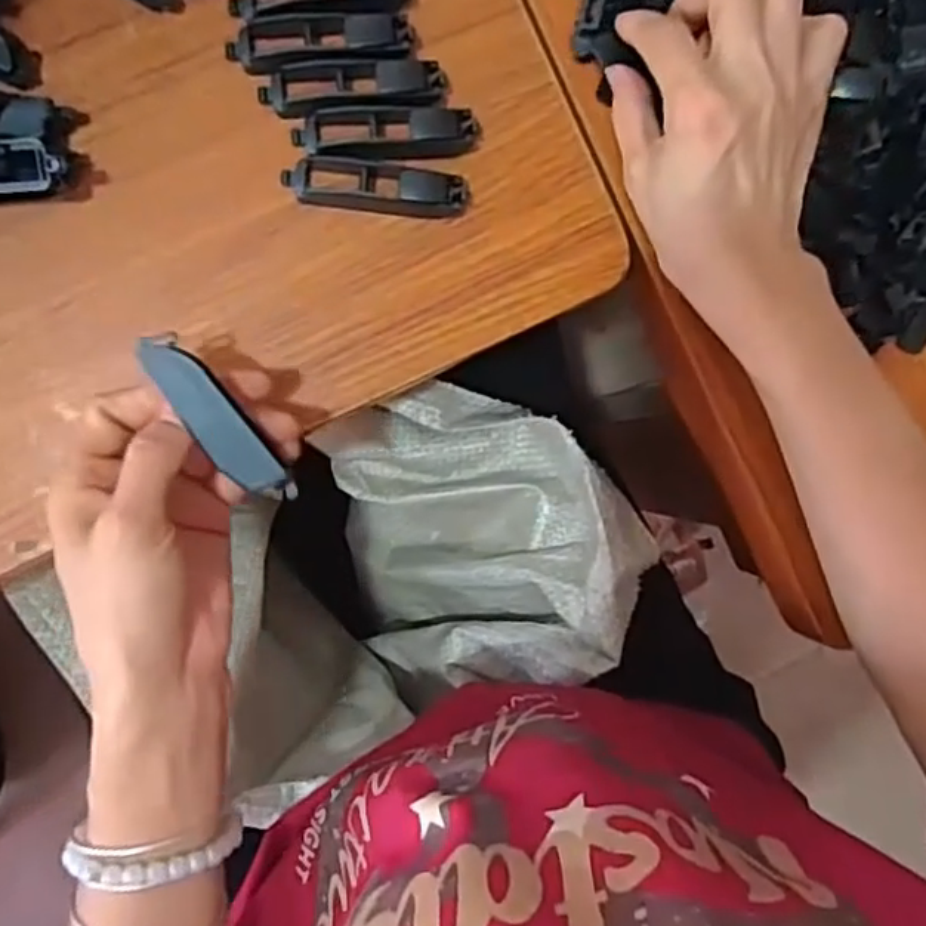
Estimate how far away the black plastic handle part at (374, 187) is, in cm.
35.9
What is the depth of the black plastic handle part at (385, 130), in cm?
35.9
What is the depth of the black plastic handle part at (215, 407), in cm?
31.1
